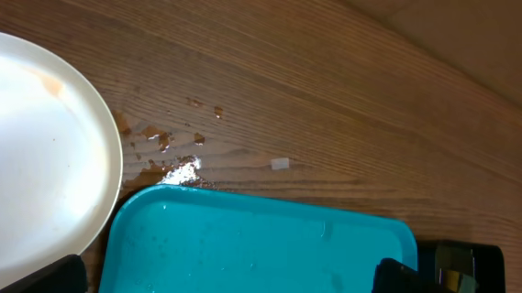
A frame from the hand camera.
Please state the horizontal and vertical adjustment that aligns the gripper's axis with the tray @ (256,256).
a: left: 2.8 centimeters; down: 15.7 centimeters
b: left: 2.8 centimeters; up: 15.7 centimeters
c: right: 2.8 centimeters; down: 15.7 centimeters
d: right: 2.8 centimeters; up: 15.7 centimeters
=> c
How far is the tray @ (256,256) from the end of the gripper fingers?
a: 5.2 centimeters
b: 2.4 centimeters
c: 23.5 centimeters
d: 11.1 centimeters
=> c
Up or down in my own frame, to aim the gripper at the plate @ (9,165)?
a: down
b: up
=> a
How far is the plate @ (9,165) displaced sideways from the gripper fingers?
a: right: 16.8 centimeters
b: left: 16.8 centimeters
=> b
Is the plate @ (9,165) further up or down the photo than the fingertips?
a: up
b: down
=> a
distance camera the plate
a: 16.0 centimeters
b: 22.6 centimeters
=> b
